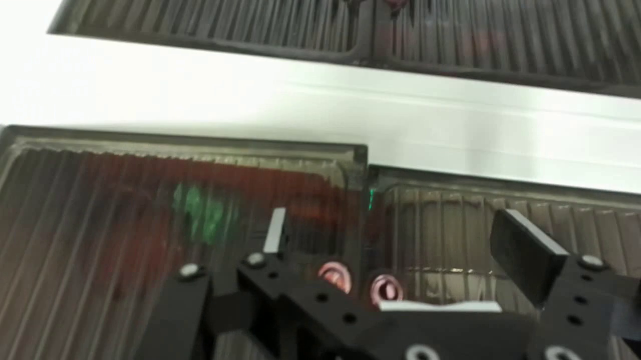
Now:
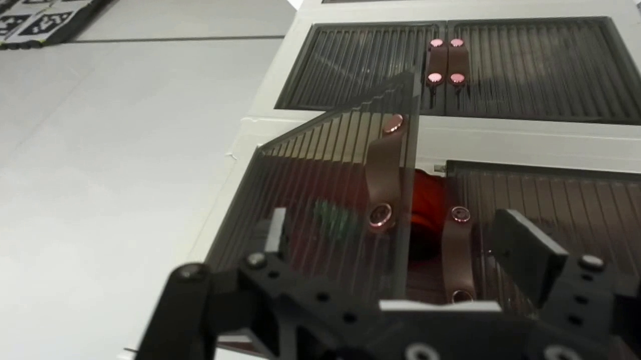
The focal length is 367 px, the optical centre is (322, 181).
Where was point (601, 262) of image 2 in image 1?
on the gripper
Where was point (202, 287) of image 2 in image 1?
on the gripper
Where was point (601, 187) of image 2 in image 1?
[600, 214]
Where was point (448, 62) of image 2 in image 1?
out of view
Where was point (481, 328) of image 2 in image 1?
on the gripper
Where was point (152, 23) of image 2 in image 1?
out of view
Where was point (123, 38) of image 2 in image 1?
out of view
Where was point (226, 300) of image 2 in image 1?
on the gripper
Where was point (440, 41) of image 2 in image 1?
out of view
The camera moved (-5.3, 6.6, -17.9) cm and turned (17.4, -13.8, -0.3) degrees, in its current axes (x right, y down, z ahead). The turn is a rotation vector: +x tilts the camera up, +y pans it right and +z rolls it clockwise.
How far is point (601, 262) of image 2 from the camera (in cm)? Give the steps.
Match in image 1: it moves with the camera, so can't triangulate
Depth by eye ≈ 11.7 cm
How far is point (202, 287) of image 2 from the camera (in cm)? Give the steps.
Match in image 1: it moves with the camera, so can't triangulate
Depth by eye ≈ 10.0 cm
